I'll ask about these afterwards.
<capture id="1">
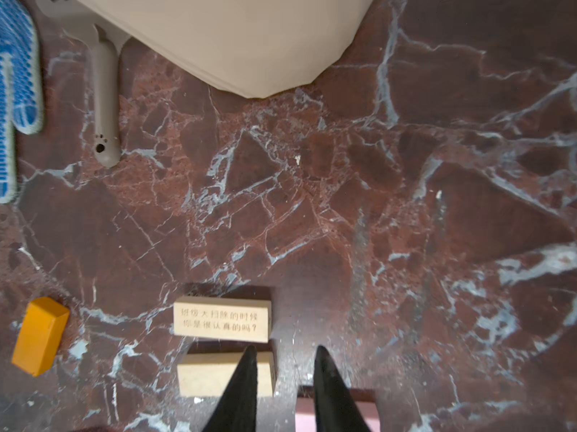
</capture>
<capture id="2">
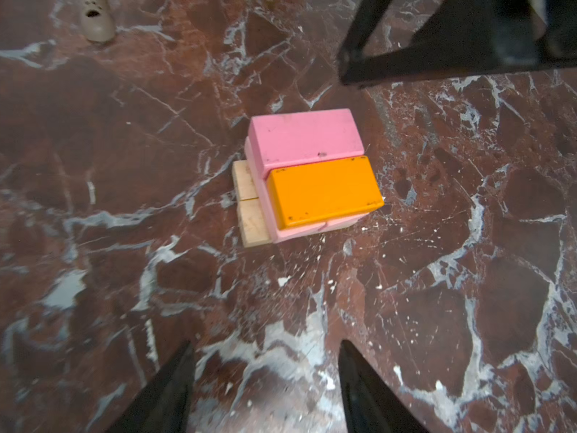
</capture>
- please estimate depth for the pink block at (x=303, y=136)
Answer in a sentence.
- In camera coordinates, the pink block at (x=303, y=136) has a depth of 13 centimetres.
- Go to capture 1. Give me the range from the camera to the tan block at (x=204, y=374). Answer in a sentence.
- Looking through the camera, the tan block at (x=204, y=374) is about 19 centimetres away.
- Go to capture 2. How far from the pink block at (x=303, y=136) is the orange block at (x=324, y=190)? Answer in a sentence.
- The vector from the orange block at (x=324, y=190) to the pink block at (x=303, y=136) has a length of 3 centimetres.
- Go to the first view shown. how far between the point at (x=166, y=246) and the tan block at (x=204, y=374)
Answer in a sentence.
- A straight line from the point at (x=166, y=246) to the tan block at (x=204, y=374) would be 10 centimetres long.
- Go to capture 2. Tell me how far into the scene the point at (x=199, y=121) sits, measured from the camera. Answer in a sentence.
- The point at (x=199, y=121) lies at roughly 17 centimetres from the camera.
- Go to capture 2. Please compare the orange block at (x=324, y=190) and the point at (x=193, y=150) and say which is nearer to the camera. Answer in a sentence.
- When the orange block at (x=324, y=190) and the point at (x=193, y=150) are compared by distance to the camera, the closer is the orange block at (x=324, y=190).
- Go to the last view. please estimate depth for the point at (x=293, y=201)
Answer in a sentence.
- The range from the camera to the point at (x=293, y=201) is 12 centimetres.
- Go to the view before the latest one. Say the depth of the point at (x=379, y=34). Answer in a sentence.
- Seen from the camera, the point at (x=379, y=34) lies at a depth of 17 centimetres.
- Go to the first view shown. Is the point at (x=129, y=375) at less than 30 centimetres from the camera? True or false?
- True
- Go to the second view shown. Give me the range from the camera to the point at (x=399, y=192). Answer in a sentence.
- In camera coordinates, the point at (x=399, y=192) has a depth of 20 centimetres.
